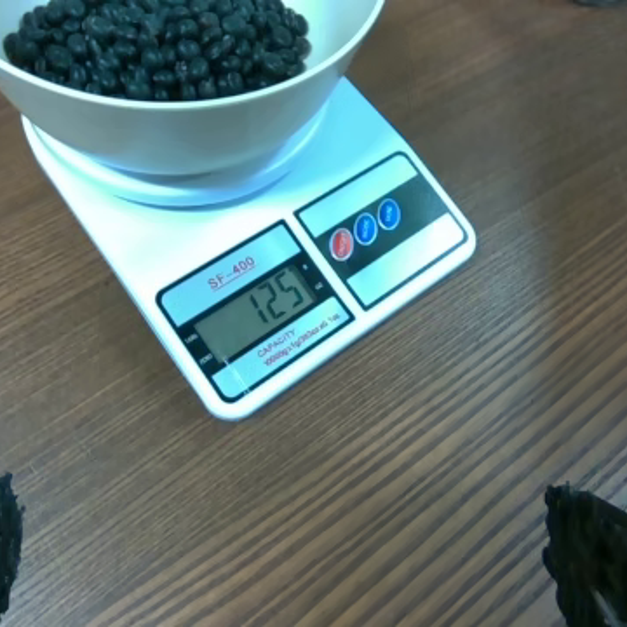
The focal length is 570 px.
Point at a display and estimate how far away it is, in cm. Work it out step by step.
Pixel: (269, 305)
Edge pixels: (207, 344), (305, 281)
Apparent span = √((305 - 207)² + (344 - 281)²) = 117 px
Actual span ≈ 5.1 cm
Depth = focal length × actual span / apparent span = 570 × 5.1 / 117 = 24.8 cm
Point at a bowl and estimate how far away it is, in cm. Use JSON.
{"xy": [148, 138], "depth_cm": 18.6}
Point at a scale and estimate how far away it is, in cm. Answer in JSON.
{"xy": [269, 255], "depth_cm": 24.8}
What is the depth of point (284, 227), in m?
0.253
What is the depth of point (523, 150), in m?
0.316
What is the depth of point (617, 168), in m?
0.321
